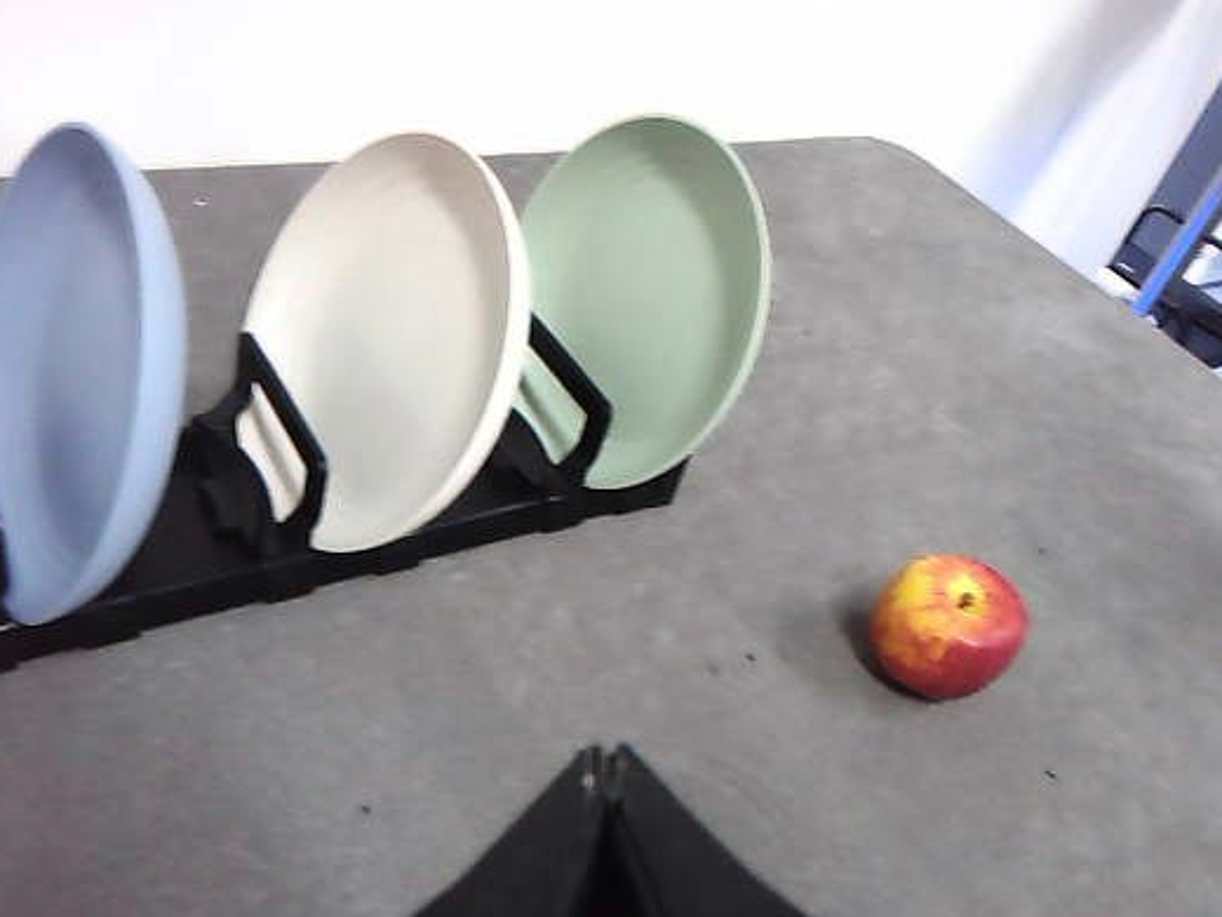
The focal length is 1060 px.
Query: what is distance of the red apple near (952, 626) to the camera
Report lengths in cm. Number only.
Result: 52.6
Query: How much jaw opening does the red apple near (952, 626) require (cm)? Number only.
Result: 7.1
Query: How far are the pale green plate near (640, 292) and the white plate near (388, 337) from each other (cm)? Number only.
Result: 14.6
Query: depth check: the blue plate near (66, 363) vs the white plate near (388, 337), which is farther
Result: white plate
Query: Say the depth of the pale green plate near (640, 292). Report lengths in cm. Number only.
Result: 59.7
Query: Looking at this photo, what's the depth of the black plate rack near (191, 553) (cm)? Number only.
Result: 51.4
